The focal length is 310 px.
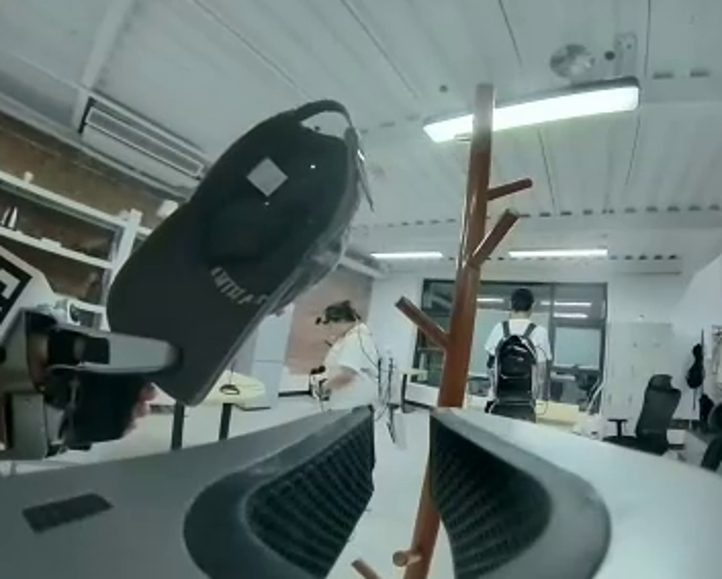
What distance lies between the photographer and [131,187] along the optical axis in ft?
10.72

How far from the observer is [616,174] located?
6.653 ft

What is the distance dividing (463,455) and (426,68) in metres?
2.07

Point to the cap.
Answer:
[240, 248]

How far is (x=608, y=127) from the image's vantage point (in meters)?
1.57

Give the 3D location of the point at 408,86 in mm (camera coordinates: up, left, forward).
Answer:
(1335, -285, 1762)

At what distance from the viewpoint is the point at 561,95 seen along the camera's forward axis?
1118mm

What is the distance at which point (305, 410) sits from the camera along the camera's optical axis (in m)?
4.67

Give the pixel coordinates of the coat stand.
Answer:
(448, 395)

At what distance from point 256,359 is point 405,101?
3.60 meters

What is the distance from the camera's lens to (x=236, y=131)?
104.22 inches

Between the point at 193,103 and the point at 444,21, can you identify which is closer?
the point at 444,21

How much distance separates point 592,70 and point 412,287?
429.7 centimetres

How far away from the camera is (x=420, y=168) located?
276.3 centimetres

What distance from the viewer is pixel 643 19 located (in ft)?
2.54

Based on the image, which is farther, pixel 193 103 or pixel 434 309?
pixel 434 309

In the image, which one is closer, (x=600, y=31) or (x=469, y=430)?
(x=469, y=430)

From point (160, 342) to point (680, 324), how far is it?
544.1 cm

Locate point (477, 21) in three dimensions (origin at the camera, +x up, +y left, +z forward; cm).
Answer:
(137.3, -56.6, 116.7)
